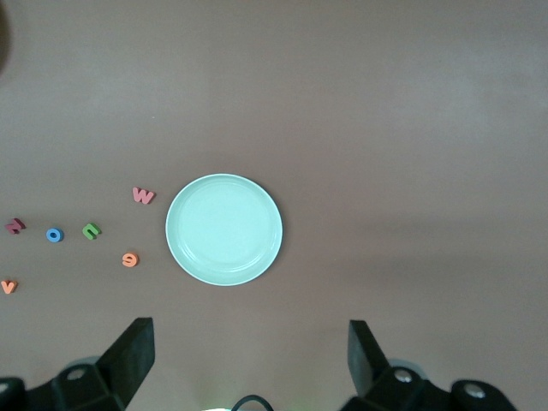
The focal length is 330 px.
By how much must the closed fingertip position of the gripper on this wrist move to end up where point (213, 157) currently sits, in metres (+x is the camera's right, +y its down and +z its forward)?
(-0.096, -0.145, 0.402)

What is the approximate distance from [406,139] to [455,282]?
0.281 m

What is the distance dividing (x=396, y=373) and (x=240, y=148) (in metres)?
0.493

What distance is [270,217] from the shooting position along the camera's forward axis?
575 millimetres

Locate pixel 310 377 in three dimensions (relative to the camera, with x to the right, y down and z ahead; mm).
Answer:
(68, 336, 650)

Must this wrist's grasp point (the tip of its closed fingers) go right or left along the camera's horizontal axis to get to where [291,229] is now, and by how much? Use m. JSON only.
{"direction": "right", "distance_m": 0.038}

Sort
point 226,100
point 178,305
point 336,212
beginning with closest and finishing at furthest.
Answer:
point 226,100 → point 336,212 → point 178,305

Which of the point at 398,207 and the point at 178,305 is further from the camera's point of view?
the point at 178,305

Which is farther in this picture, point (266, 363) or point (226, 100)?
point (266, 363)

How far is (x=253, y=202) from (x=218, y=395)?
403 millimetres

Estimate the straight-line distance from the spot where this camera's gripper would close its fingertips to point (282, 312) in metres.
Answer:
0.480

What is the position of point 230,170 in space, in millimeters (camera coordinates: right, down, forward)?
(-78, -62, 570)

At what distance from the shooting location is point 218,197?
1.884ft

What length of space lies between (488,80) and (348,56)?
23.4cm

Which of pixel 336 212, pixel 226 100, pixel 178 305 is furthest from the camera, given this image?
pixel 178 305

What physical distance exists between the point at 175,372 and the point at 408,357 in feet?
1.508

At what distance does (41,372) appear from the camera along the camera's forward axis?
653mm

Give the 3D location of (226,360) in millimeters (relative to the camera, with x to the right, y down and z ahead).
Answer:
(-97, 299, 644)

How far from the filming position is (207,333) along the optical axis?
633 millimetres

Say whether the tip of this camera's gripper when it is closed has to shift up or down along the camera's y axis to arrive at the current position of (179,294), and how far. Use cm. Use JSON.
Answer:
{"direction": "down", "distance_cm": 10.3}

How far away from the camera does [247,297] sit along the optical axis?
61.7 cm

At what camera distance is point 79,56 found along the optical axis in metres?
0.535

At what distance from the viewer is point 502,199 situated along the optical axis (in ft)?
1.895

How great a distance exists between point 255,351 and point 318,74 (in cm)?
51.7

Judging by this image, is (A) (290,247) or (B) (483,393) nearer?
(B) (483,393)

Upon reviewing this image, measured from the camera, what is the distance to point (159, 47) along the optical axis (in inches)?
20.93

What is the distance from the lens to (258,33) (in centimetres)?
52.7
